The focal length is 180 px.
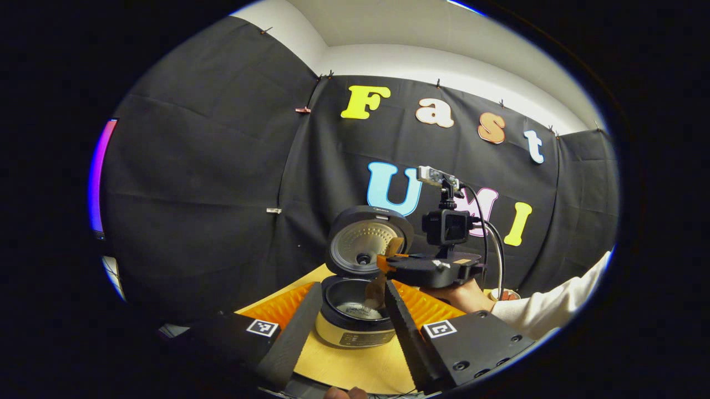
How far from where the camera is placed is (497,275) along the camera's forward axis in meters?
0.715

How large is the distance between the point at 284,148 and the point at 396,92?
0.848m

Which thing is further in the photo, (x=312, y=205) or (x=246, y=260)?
(x=312, y=205)

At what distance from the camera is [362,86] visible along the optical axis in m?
0.986

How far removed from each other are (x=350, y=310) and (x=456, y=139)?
1.087 meters

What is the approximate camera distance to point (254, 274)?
0.857 meters

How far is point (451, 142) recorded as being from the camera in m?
0.876

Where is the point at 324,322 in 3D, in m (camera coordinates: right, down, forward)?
(-0.068, 0.296, 0.303)

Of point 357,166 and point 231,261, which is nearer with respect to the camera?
point 231,261

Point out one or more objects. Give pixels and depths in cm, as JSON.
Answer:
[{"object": "rice cooker", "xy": [355, 335], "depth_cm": 27.2}, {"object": "orange ridged mat", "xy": [283, 305], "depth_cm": 9.8}]

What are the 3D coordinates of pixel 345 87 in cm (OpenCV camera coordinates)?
(-7.2, -94.5, 101.2)

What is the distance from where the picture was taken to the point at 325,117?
1025 mm

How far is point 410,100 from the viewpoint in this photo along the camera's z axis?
0.936 m

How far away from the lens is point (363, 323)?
29.7 centimetres

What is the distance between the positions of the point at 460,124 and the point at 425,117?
0.757ft

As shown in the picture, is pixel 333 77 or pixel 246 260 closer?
pixel 246 260

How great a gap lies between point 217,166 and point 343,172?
2.244ft

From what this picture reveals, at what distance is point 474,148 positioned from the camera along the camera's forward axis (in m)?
0.838
